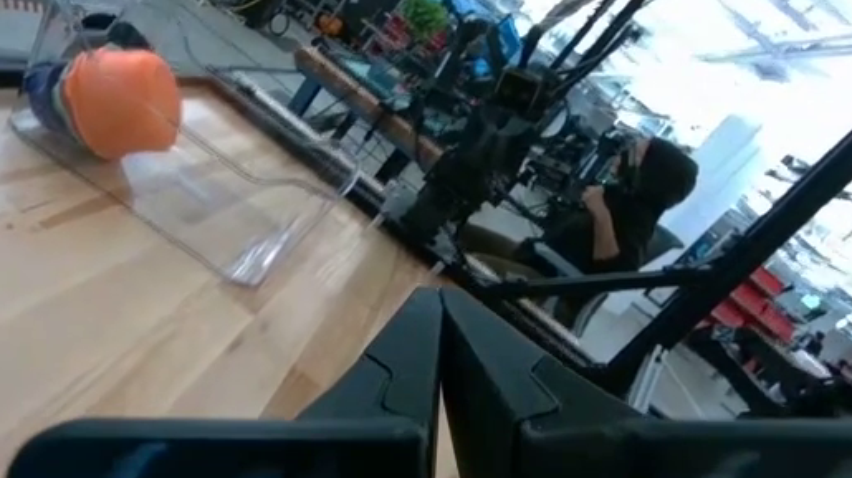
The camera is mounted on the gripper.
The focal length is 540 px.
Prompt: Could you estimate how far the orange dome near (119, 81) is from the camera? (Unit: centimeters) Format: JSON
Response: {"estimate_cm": 39.5}

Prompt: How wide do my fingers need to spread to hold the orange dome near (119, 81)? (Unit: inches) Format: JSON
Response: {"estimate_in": 3.4}

